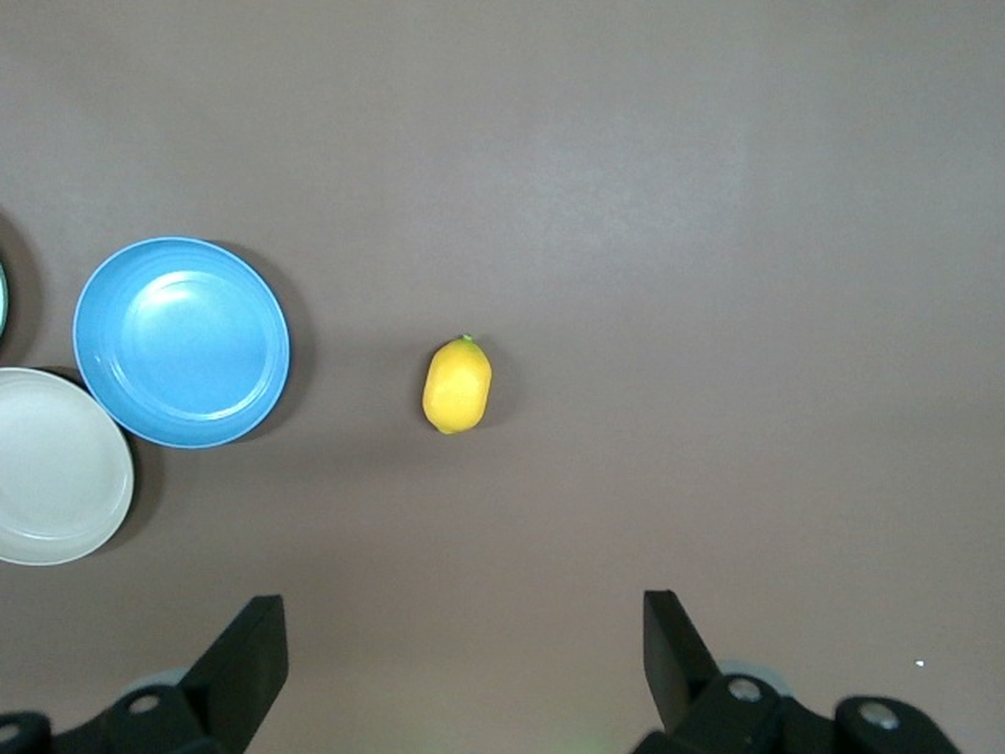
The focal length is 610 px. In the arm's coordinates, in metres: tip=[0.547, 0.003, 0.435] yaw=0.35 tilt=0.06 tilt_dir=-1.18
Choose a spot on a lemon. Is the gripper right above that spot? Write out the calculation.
Lemon: at (457, 387)
Going straight down, the gripper lands at: (488, 372)
Offset right in the picture ≈ -0.026 m
Offset up in the picture ≈ -0.010 m
Picture right, in the arm's axes = (cos(yaw), sin(yaw)) = (cos(0.35), sin(0.35)) = (0.939, 0.343)
Picture up, in the arm's axes = (-sin(yaw), cos(yaw)) = (-0.343, 0.939)
Move = offset right · picture right + offset up · picture up = -0.026 · (0.939, 0.343) + (-0.010) · (-0.343, 0.939) = (-0.021, -0.018) m
Target = tip + move = (0.547, 0.003) + (-0.021, -0.018) = (0.526, -0.015) m
Length of the move = √((-0.021)² + (-0.018)²) = 0.028 m
Lined up (within 0.02 m)? 0.028 ≥ 0.02, so no
